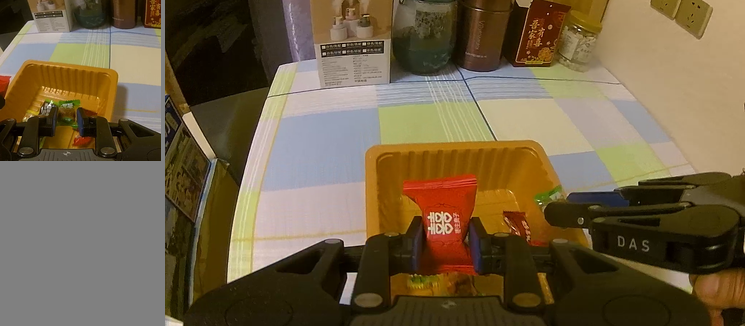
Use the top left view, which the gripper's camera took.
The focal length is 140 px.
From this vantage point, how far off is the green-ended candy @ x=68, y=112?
approximately 141 mm
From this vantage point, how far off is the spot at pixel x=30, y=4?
approximately 411 mm
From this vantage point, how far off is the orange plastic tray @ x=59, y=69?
approximately 288 mm
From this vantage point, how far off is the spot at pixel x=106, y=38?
approximately 436 mm
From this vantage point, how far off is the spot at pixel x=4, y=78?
approximately 168 mm
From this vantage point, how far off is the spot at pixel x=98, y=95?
approximately 298 mm
